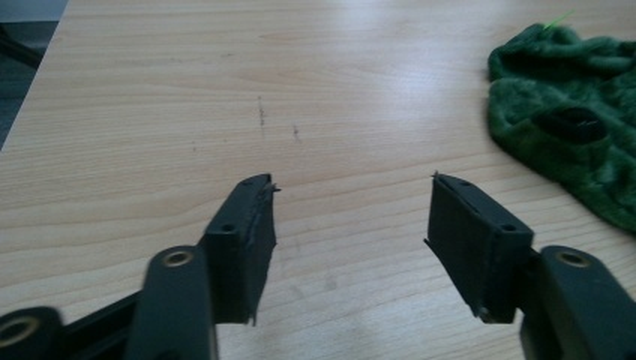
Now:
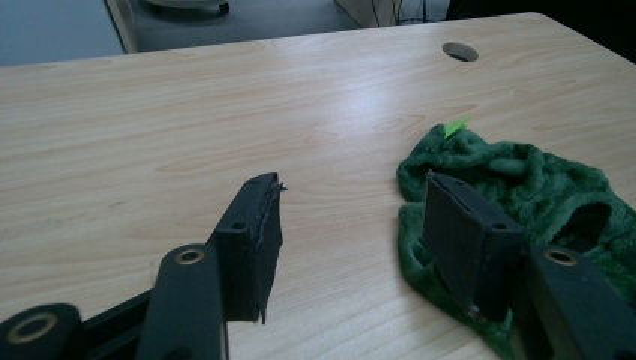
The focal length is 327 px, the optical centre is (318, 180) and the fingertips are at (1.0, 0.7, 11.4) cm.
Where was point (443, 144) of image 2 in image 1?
[541, 34]
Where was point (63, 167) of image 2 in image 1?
[181, 25]
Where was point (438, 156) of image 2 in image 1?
[536, 44]
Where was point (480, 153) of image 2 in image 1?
[582, 44]
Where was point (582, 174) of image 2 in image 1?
out of view
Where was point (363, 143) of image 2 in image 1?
[452, 40]
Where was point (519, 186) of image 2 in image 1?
[624, 74]
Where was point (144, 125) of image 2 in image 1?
[248, 5]
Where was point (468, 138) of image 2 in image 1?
[570, 30]
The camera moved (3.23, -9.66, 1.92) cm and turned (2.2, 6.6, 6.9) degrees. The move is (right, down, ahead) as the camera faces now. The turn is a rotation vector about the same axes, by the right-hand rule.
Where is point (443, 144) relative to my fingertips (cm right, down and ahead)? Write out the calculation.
Same point in image 1: (541, 34)
Lens distortion: small
Corrected for the turn = (541, 34) rotated by (-2.2, -6.6, -6.9) degrees = (470, 36)
Shift in y = 36 - 144 = -108 px
Pixels from centre = 36 - 180 = -144 px
Depth = (focal length * move down - pixels from centre * move ahead) / shift = (327 * (-9.66) - (-144) * 1.92) / (-108) = (-3158.82 - (-276.48)) / (-108) = -2882.34 / (-108) = 26.7 cm
Right of the camera = (x - centre x) * depth / focal length = (443 - 318) * 26.7 / 327 = 10.2 cm
Down from the camera = (y - centre y) * depth / focal length = (144 - 180) * 26.7 / 327 = -2.9 cm
Offset = (right, down, depth) - fingertips = (10.2, -2.9, 26.7) - (1.0, 0.7, 11.4) = (9.2, -3.6, 15.3) cm
Between the fingers? no
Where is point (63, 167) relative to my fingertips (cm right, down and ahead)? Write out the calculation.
Same point in image 1: (181, 25)
Lens distortion: small
Corrected for the turn = (181, 25) rotated by (-2.2, -6.6, -6.9) degrees = (119, 52)
Shift in y = 52 - 167 = -115 px
Pixels from centre = 52 - 180 = -128 px
Depth = (focal length * move down - pixels from centre * move ahead) / shift = (327 * (-9.66) - (-128) * 1.92) / (-115) = (-3158.82 - (-245.76)) / (-115) = -2913.06 / (-115) = 25.3 cm
Right of the camera: about -19.9 cm
Down from the camera: about -1.0 cm
Offset = (right, down, depth) - fingertips = (-19.9, -1.0, 25.3) - (1.0, 0.7, 11.4) = (-20.9, -1.7, 13.9) cm
Between the fingers? no
